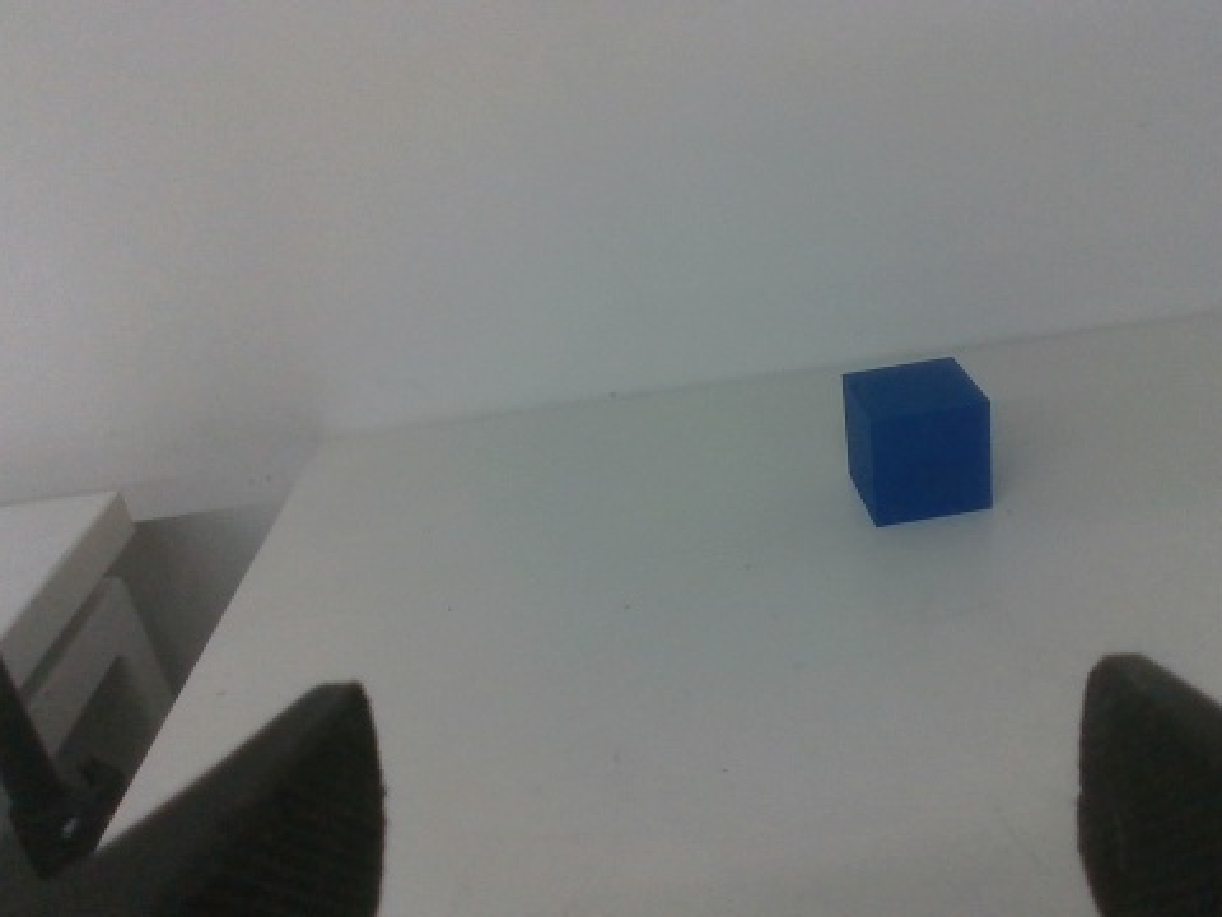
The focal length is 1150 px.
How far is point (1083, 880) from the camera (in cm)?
31.7
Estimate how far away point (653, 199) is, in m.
0.610
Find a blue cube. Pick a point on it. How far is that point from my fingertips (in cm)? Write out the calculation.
Where the fingertips would meet: at (751, 741), depth ≈ 11.9 cm
Blue cube: at (915, 406), depth ≈ 47.2 cm
Ahead = object depth - fingertip depth = 47.2 - 11.9 = 35.3 cm
Right of the fingertips ≈ 7.8 cm
Down from the fingertips ≈ -5.2 cm
Total distance = √(ahead² + right² + down²) = √(35.3² + 7.8² + (-5.2)²) = 36.5 cm
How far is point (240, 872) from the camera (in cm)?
8.6
